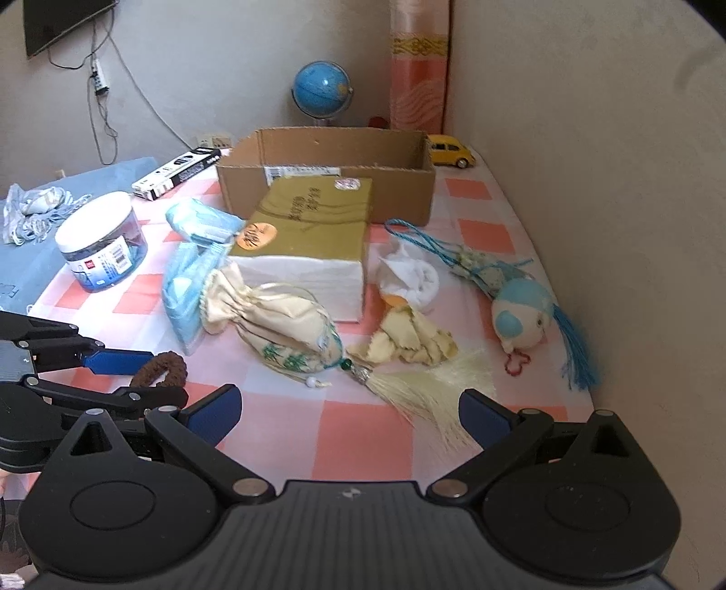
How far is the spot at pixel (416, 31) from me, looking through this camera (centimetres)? It's about 62.3 centimetres away.
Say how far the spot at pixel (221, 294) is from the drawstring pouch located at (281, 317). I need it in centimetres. Looks like 3.7 centimetres.
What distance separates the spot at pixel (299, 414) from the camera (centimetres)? Roughly 19.9 centimetres from the viewpoint.
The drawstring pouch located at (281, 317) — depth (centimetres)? Its depth is about 18.4 centimetres.
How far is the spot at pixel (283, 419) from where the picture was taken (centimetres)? It's about 19.7 centimetres away.
